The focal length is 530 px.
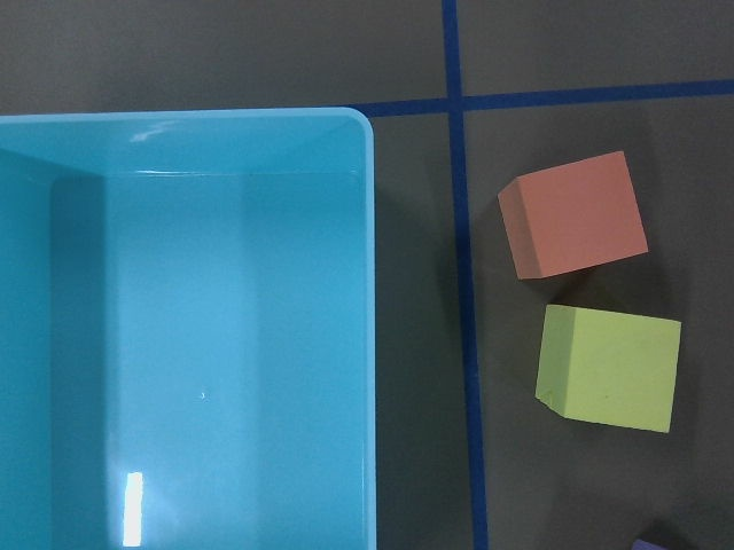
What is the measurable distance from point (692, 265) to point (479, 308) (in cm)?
14.5

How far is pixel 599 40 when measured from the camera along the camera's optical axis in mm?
361

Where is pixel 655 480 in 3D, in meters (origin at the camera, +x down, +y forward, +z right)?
(0.137, 0.357, 0.194)

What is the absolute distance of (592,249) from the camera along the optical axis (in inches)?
11.99

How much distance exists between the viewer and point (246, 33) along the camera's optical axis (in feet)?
1.21

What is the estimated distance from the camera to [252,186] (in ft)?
1.20

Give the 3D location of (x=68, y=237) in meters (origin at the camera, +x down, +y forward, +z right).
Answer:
(-0.027, 0.368, -0.207)

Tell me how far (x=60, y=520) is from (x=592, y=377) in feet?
1.19

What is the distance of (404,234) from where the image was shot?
1.197 ft

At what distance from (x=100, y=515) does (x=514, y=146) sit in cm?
38.1

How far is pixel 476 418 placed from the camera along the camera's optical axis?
362 millimetres

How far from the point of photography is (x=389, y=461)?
0.36m

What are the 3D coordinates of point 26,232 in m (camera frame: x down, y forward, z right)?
(-0.030, 0.348, -0.223)

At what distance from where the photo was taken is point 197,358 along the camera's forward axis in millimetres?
366

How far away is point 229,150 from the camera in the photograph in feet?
1.06

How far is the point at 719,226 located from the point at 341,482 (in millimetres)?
309

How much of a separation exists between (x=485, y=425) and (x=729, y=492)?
0.17 meters

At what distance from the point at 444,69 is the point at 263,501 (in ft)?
1.05
